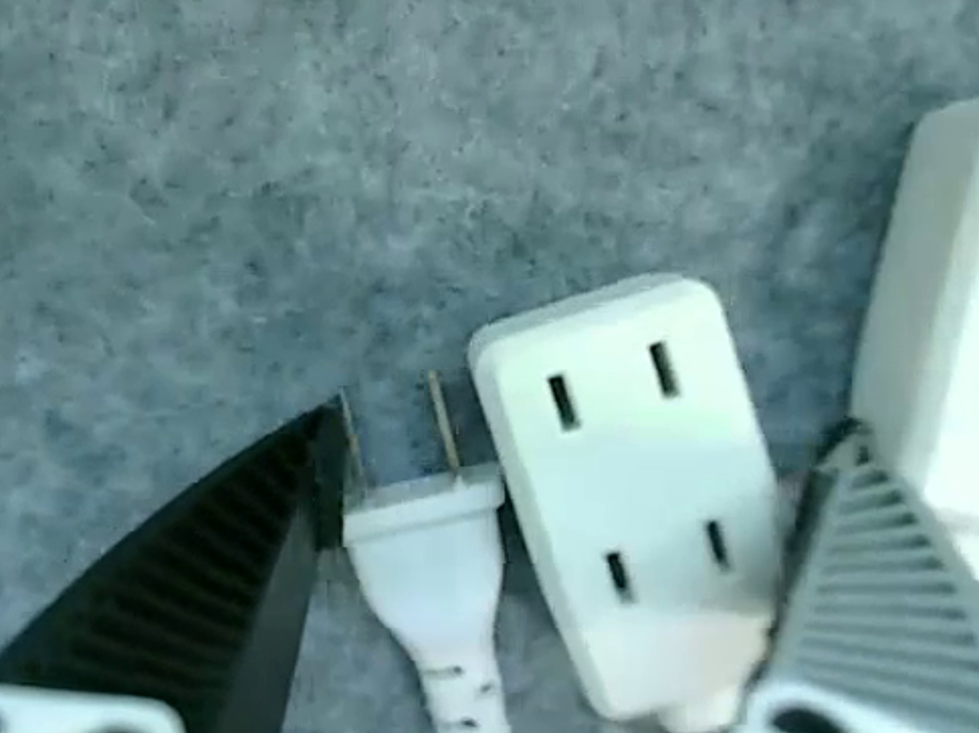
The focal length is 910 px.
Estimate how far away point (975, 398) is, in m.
0.103
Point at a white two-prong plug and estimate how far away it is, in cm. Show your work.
Location: (420, 538)
Endpoints: (359, 580), (500, 576)
Size in the image = √((500 - 359)² + (580 - 576)²) = 141 px
True size ≈ 1.8 cm
Depth = focal length · true size / size in the image = 910 · 1.8 / 141 = 11.6 cm
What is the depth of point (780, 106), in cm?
12.1
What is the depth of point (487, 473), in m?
0.120
